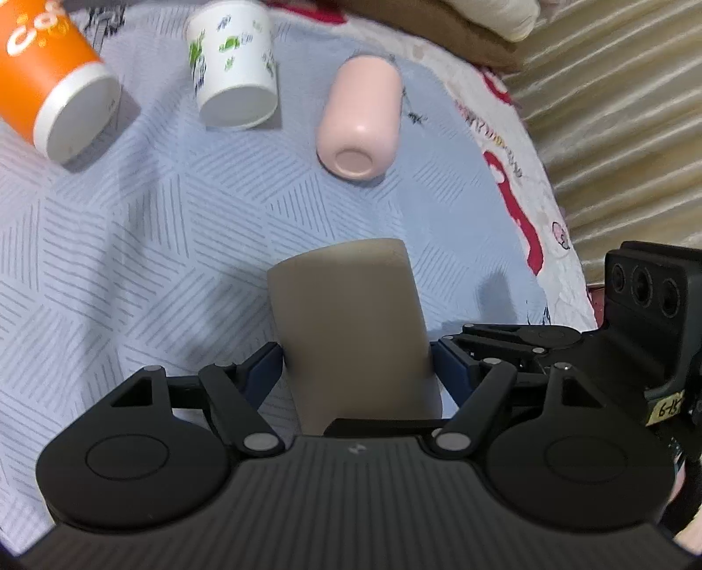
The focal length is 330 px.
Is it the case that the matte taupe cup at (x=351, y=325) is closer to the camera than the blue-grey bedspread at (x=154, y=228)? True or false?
true
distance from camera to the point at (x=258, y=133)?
21.2 centimetres
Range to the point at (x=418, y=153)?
32.2 centimetres
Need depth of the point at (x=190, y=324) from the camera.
15.4 centimetres
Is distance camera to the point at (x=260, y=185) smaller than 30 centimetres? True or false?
true
